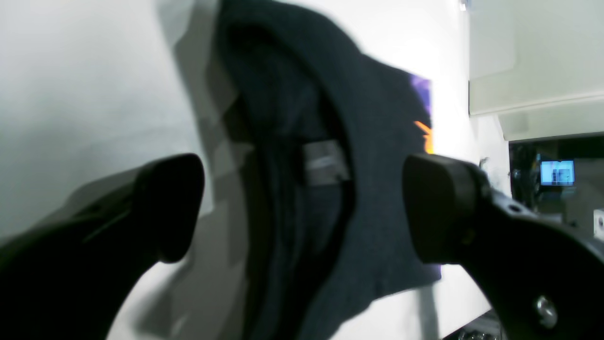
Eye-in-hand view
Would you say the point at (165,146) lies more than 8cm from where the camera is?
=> Yes
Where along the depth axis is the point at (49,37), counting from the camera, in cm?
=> 10.4
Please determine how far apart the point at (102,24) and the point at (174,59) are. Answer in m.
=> 0.032
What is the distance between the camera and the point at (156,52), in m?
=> 0.133
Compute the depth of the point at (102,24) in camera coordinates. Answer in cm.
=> 11.7
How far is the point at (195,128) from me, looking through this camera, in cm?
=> 14.2
